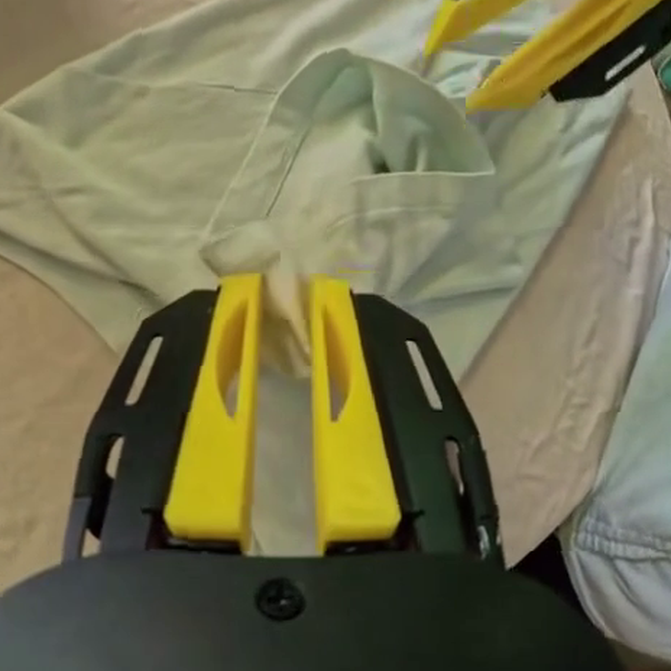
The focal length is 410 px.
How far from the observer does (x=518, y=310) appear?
280mm

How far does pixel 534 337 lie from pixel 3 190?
35.0 centimetres

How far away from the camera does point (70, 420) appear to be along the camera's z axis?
17.2cm

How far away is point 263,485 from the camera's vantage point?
203 mm

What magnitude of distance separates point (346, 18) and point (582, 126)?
0.254m

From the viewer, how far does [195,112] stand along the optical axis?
20.2cm

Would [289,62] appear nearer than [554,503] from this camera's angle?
Yes

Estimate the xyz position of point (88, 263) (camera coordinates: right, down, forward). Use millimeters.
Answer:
(-123, -34, 177)

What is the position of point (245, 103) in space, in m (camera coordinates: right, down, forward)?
(-0.052, -0.139, 0.214)

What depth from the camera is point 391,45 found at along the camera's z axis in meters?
0.252

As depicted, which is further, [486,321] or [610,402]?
[610,402]

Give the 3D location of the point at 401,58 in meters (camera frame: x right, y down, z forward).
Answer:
(0.053, -0.197, 0.251)

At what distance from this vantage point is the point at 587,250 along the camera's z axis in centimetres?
32.1

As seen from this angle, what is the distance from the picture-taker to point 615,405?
326 mm

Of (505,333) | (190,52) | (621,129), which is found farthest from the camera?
(621,129)

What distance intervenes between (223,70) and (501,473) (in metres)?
0.324

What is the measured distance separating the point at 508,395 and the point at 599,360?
12.0 centimetres

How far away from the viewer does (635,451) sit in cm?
29.8

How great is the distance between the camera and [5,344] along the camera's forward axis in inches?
6.31

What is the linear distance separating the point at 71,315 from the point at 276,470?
13.1cm

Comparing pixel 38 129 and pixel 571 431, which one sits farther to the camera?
pixel 571 431

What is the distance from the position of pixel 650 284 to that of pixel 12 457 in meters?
0.547

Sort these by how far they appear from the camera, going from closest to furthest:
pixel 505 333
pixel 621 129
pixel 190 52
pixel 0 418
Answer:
pixel 0 418 < pixel 190 52 < pixel 505 333 < pixel 621 129
